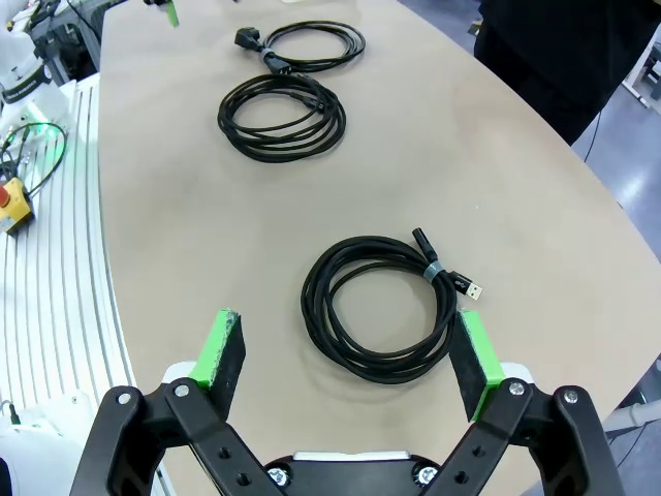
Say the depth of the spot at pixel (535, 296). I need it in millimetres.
The camera is 334 millimetres from the spot at pixel (535, 296).
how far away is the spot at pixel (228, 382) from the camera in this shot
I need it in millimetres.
About 112 millimetres.
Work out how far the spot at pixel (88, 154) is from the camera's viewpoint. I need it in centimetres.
Approximately 62.8 centimetres.
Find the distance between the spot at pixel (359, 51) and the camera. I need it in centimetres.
That's 51.0 centimetres.
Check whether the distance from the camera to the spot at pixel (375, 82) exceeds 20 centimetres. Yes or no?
yes
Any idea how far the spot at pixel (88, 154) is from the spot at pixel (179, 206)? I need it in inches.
Roughly 17.3 inches in a straight line.
